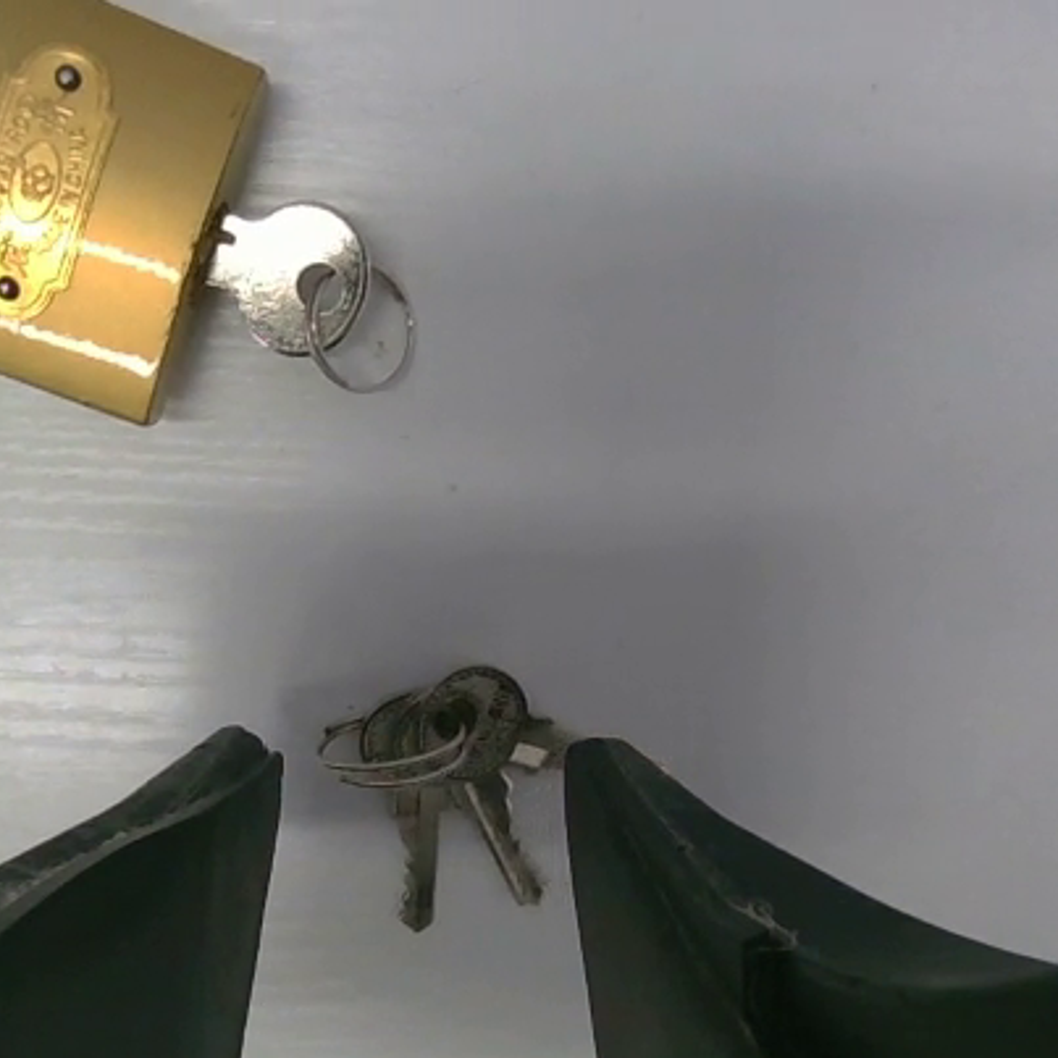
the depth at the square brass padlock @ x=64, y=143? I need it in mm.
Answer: 126 mm.
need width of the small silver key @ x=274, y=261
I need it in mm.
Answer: 21 mm.
